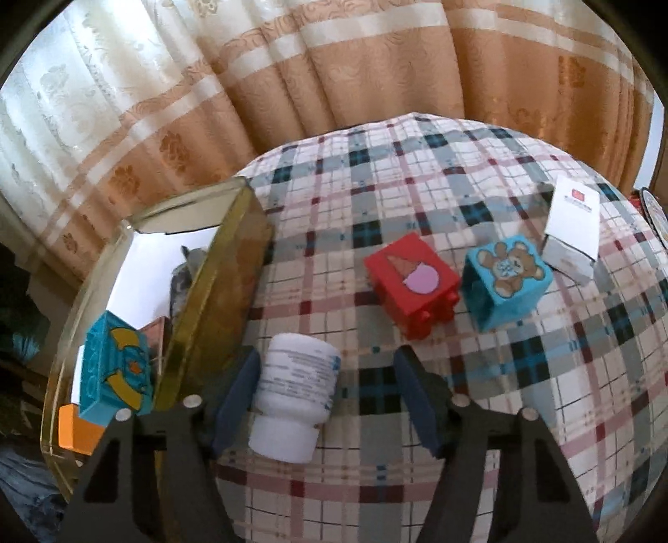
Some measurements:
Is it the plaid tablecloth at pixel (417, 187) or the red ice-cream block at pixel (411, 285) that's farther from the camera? The plaid tablecloth.
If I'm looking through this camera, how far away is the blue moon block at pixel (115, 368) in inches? Approximately 4 in.
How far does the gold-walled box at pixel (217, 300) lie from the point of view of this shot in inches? Approximately 5 in.
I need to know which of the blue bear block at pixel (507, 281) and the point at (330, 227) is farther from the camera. The point at (330, 227).
